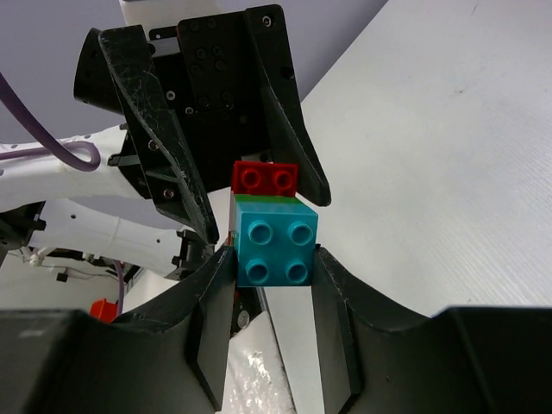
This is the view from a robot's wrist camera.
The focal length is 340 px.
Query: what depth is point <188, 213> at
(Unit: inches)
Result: The camera is 7.2 in from point <188, 213>.
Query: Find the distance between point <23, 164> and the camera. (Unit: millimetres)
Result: 338 mm from the camera.
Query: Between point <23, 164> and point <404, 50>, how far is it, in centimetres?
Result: About 54.0 cm.
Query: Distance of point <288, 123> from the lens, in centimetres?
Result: 17.5 cm from the camera.
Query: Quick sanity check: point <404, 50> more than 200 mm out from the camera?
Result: Yes.
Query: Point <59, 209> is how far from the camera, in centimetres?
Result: It's about 43.8 cm away.
